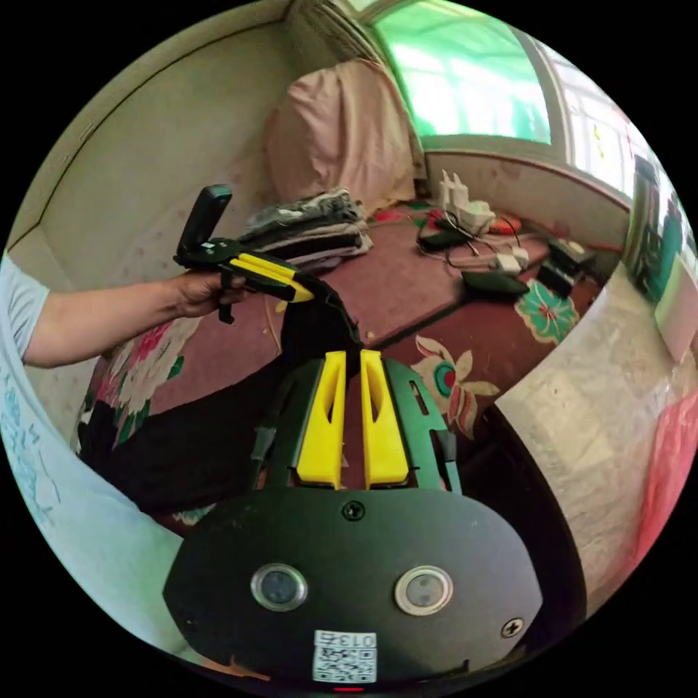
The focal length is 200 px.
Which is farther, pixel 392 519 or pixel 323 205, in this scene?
pixel 323 205

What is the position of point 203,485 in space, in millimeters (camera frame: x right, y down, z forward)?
(-331, 292, 329)

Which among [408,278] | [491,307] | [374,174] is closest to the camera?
[491,307]

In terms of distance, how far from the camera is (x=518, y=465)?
0.558ft

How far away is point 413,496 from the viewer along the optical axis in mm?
47

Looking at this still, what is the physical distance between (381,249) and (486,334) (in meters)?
0.496

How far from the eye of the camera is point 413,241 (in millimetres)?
681

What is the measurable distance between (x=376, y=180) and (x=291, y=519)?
1323 mm

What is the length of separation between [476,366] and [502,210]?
89.7cm

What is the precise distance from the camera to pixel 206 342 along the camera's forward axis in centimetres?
69.7

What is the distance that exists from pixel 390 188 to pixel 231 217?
1.249 meters

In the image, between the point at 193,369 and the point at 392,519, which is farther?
the point at 193,369

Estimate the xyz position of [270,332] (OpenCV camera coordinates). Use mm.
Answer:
(-247, -67, 592)

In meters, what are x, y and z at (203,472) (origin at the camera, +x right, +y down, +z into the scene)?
(-0.337, 0.268, 0.347)

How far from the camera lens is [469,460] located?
11.47 inches

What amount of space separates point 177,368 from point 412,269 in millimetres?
968

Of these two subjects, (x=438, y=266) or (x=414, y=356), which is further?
(x=438, y=266)

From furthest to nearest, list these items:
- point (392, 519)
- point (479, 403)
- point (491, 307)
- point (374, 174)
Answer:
point (374, 174) > point (491, 307) > point (479, 403) > point (392, 519)

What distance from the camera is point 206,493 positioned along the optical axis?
31.8cm

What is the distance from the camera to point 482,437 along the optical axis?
29.7 cm

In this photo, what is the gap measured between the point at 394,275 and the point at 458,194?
1.424ft

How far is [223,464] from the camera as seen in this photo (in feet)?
1.157

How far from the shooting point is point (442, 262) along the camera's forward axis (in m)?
0.558
